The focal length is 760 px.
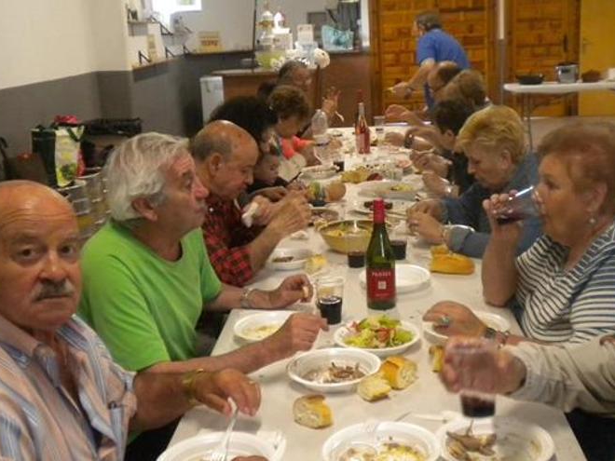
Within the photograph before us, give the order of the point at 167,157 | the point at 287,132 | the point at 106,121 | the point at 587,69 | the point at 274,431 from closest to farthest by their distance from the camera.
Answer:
the point at 274,431 < the point at 167,157 < the point at 287,132 < the point at 106,121 < the point at 587,69

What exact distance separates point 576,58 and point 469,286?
984cm

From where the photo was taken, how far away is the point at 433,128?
520 cm

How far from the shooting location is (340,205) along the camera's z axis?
3774mm

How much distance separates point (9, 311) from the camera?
146 centimetres

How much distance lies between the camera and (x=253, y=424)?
168 cm

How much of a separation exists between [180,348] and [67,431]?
74 cm

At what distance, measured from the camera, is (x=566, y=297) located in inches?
77.9

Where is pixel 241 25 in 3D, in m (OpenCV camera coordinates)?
(-0.92, -2.86, 10.69)

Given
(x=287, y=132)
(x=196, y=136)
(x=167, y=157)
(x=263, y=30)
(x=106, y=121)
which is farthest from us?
(x=263, y=30)

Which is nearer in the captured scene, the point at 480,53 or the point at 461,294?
the point at 461,294

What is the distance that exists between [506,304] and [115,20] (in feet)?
18.0

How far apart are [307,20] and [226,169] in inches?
332

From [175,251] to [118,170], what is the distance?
1.01 ft

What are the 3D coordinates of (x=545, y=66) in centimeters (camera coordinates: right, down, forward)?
(359, -247, 1136)

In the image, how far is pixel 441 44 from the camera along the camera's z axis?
7.75 m

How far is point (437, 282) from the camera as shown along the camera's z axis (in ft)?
8.43

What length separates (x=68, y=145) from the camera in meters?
5.16

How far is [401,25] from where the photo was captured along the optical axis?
10683 millimetres

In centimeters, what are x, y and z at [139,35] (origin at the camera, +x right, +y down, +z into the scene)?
(-164, -191, 753)

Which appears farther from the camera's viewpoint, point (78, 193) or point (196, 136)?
point (78, 193)

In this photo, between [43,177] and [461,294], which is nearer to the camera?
[461,294]

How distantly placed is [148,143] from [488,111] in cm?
139
